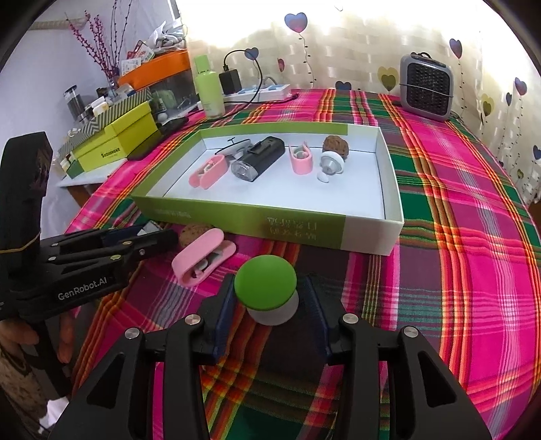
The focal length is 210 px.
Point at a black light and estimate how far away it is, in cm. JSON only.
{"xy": [257, 159], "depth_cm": 20.6}
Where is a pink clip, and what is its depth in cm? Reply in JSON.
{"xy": [203, 261], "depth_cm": 14.7}
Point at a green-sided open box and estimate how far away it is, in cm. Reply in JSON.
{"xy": [369, 234], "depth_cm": 12.0}
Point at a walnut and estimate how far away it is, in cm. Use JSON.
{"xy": [191, 234], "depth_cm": 15.0}
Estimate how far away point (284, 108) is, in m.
0.364
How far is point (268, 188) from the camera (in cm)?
20.0
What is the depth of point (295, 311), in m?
0.117
